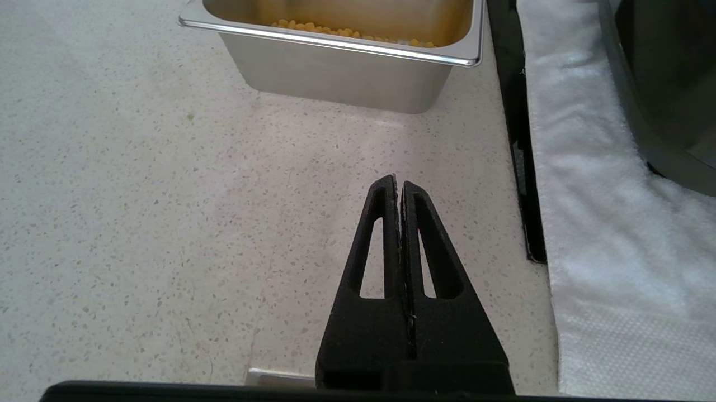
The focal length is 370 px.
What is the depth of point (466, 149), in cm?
31.1
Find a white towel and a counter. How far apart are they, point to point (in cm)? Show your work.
White towel: at (604, 223), depth ~ 27.4 cm
Counter: at (140, 223), depth ~ 28.4 cm
Offset in the image plane ~ 35.8 cm
Depth offset = 28.4 - 27.4 = 1.0 cm
Straight-line distance = sqrt(offset in the image plane**2 + depth offset**2) = sqrt(35.8**2 + 1.0**2) = 35.8 cm
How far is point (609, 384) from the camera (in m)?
0.231
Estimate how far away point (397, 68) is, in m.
0.272
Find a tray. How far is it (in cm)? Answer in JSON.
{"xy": [347, 73], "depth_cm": 28.5}
